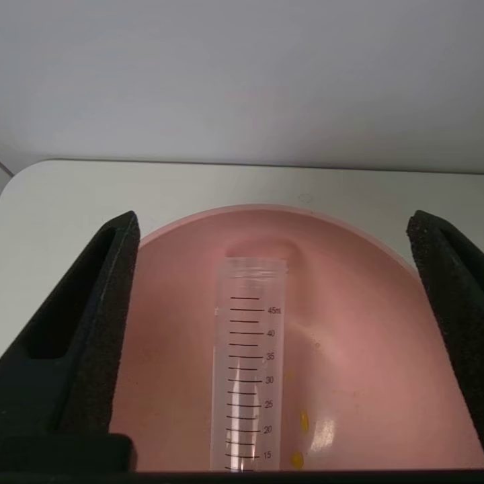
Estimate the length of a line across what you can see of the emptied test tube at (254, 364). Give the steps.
Physical size ≈ 2.9 cm
Edges: (213, 363), (282, 365)
Size in pixels = sqrt((282 - 213)^2 + (365 - 363)^2) = 69 px
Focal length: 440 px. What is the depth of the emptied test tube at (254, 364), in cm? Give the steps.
Distance = focal length * physical size / size in pixels = 440 * 2.9 / 69 = 18.5 cm
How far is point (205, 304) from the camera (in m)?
0.207
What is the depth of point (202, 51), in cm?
18.5
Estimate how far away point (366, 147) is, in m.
0.240
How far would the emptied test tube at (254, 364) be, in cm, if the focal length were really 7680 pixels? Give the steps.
Distance = focal length * physical size / size in pixels = 7680 * 2.9 / 69 = 322.8 cm
